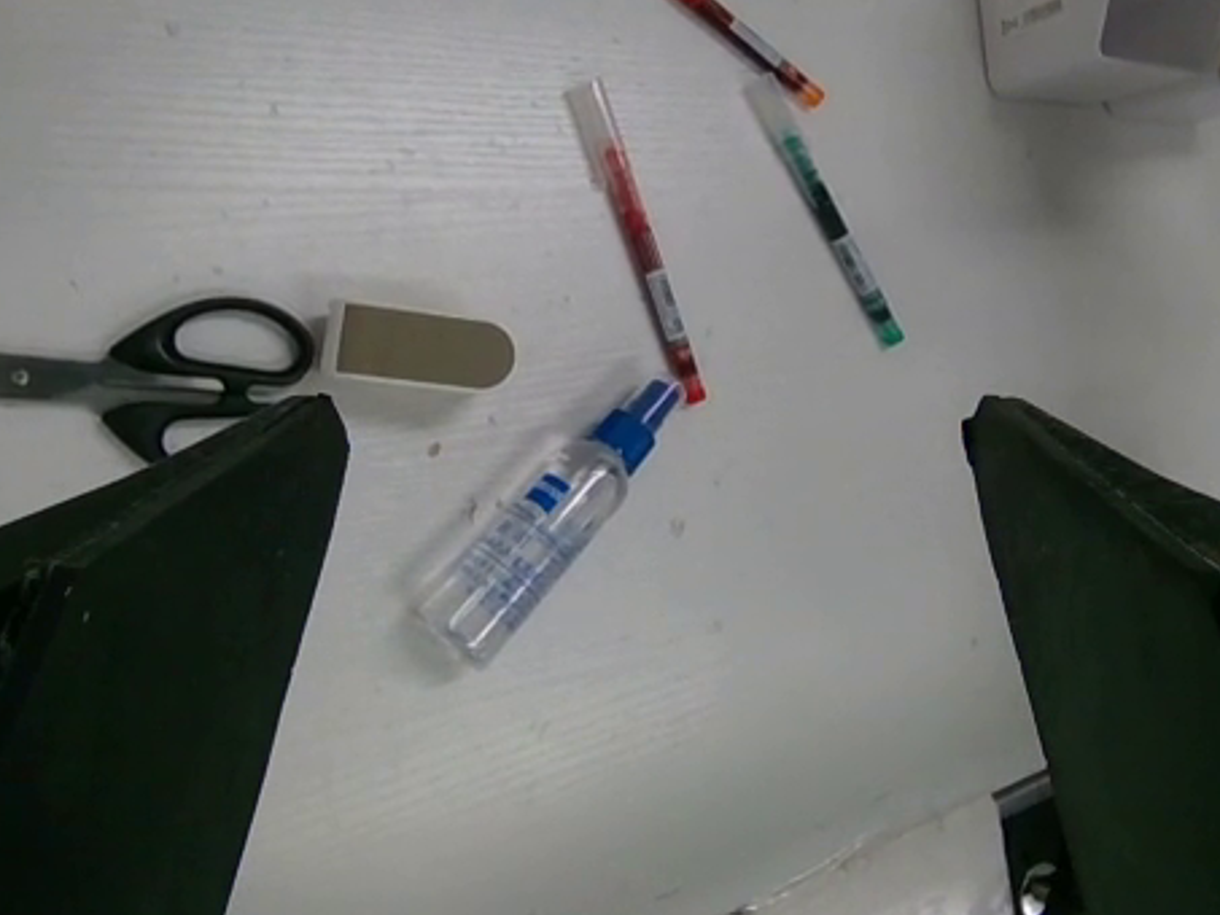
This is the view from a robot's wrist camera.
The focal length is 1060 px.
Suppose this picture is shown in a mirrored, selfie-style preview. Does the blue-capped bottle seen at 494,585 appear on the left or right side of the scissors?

Left

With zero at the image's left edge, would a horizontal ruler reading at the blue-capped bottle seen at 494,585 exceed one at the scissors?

Yes

